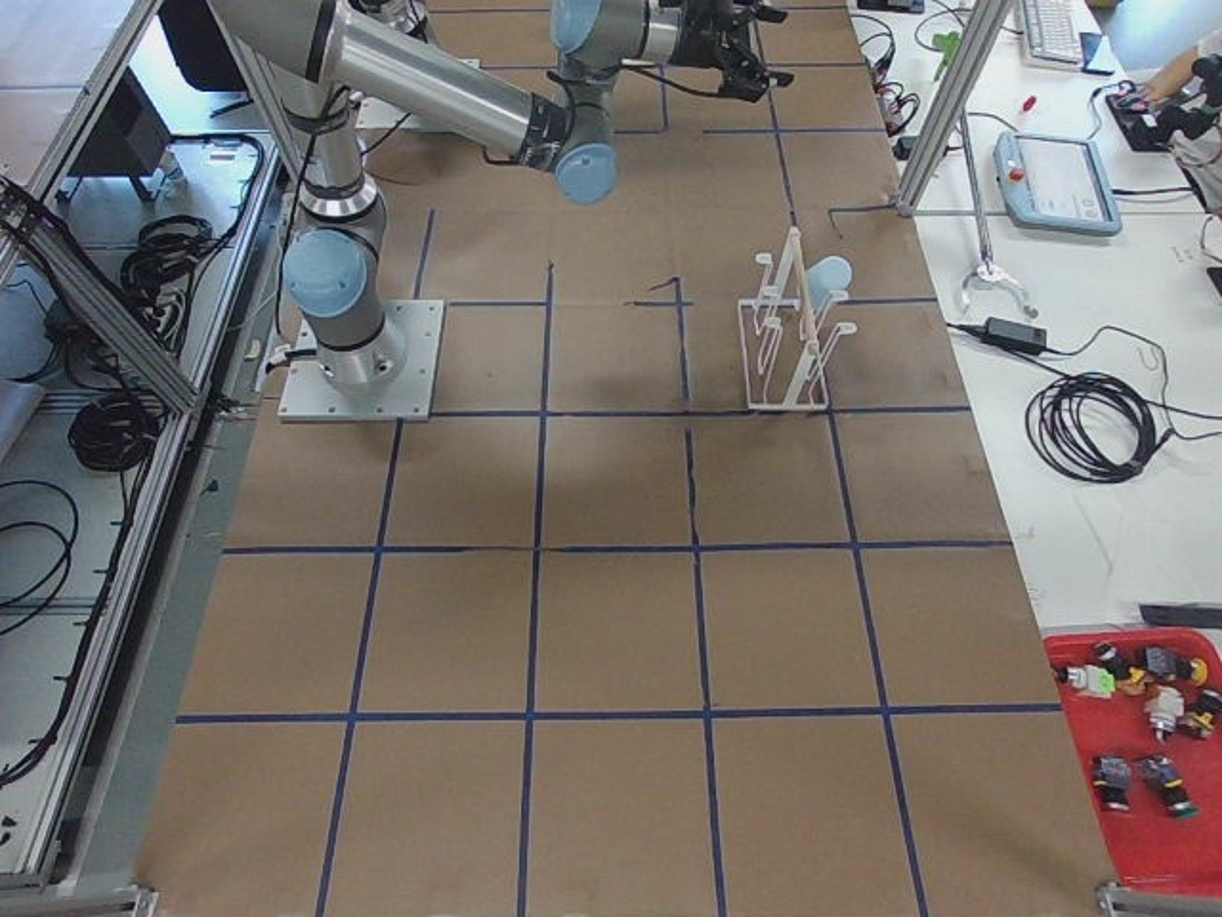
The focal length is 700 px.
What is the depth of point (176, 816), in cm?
88.7
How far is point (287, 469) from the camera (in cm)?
113.1
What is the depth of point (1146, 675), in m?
1.00
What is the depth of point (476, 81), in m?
0.79
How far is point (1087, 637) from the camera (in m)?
1.04
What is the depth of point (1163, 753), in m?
0.97
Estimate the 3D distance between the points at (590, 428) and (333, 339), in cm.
42.8
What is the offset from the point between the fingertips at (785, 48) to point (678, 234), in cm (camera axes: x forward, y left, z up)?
41.9, 10.5, -12.6
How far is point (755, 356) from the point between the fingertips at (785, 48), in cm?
46.9
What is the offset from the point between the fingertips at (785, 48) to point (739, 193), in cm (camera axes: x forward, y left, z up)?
47.9, -2.6, -2.6
